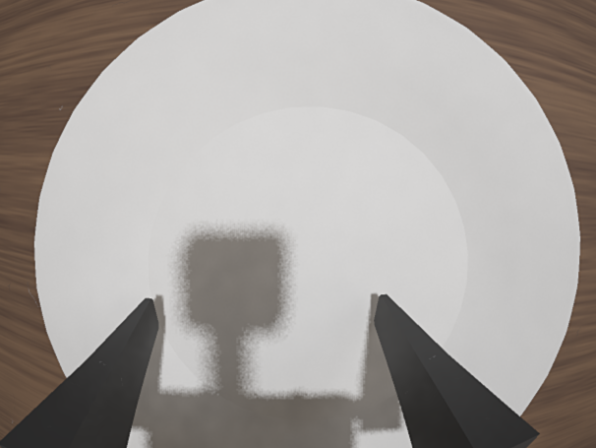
Lining the jaws up with the plate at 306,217 requires a translation of 15 millimetres to the right and 27 millimetres up.
To line the gripper up with the spot at 517,95, it should move 95 millimetres to the right and 78 millimetres up.
The horizontal offset in the image from the tool tip to the spot at 441,214 is 66 millimetres to the right.
Along the tool axis, the plate sits beyond the tool tip by 21 millimetres.
